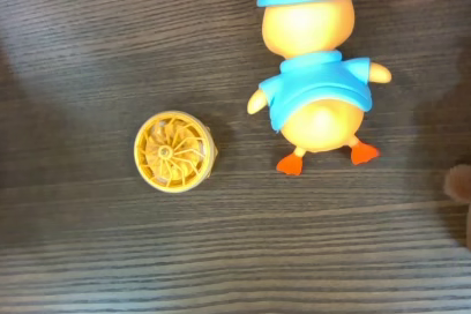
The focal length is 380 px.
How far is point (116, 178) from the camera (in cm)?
27.0
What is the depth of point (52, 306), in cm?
29.6
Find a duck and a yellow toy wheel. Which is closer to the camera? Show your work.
Duck: pixel (316, 97), depth ≈ 19.3 cm
Yellow toy wheel: pixel (176, 151), depth ≈ 23.6 cm
Compare the depths: 19.3 < 23.6
Closer to the camera: duck
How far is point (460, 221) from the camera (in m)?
0.24
